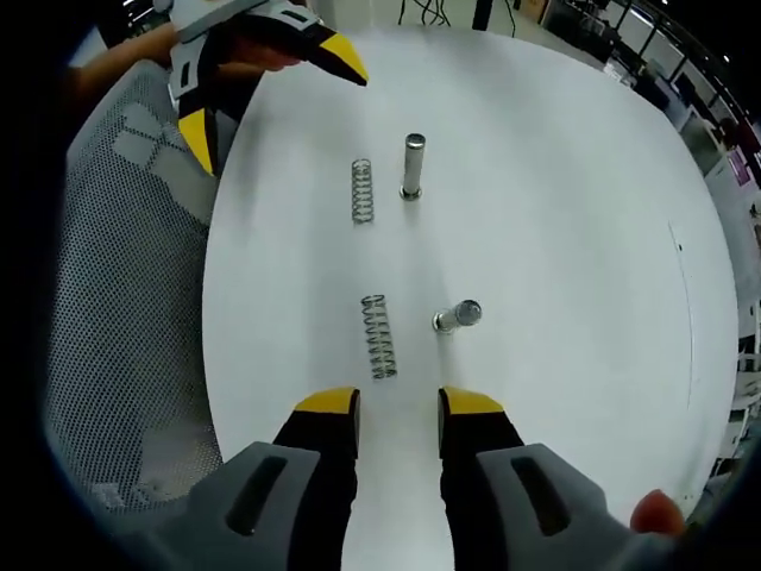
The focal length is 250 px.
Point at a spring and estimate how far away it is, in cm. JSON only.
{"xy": [373, 303], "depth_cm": 16.3}
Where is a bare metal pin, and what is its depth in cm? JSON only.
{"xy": [466, 314], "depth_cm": 10.3}
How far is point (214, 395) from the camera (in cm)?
14.7
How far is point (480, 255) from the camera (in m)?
0.171
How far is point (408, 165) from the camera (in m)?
0.147
